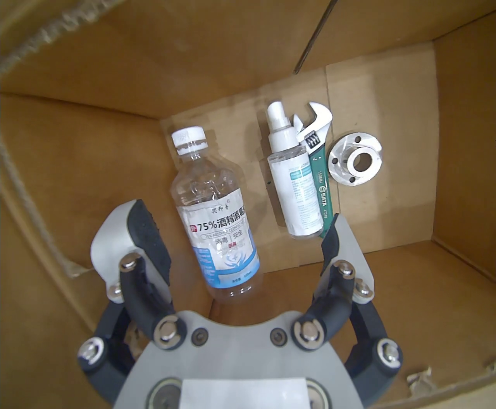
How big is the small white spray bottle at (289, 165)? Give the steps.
True size ≈ 15.5 cm
Edges: (272, 103), (310, 237)
Size in pixels = √((310 − 272)² + (237 − 103)²) = 139 px
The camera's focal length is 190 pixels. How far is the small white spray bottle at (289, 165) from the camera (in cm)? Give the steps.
Distance = focal length × true size / size in pixels = 190 × 15.5 / 139 = 21.2 cm
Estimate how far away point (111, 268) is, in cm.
8.1
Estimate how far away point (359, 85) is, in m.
0.190
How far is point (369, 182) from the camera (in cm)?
22.4
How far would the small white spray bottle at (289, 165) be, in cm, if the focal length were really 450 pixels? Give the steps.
Distance = focal length × true size / size in pixels = 450 × 15.5 / 139 = 50.2 cm
